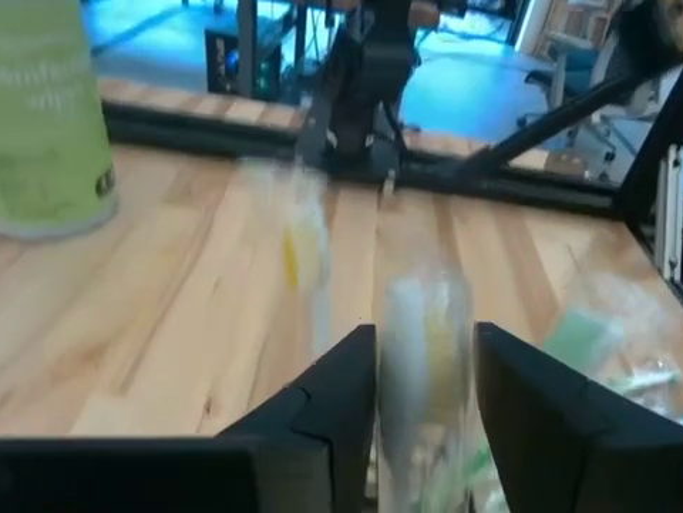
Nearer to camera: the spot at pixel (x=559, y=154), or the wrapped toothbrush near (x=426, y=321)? The wrapped toothbrush near (x=426, y=321), by the look of it.
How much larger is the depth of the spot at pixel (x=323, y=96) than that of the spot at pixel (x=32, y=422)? Around 24cm, I think.
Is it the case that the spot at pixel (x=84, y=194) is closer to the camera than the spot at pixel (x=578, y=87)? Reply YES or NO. YES
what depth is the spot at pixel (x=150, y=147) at Looks like 57cm.
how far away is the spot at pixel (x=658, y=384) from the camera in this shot Looks like 34cm.
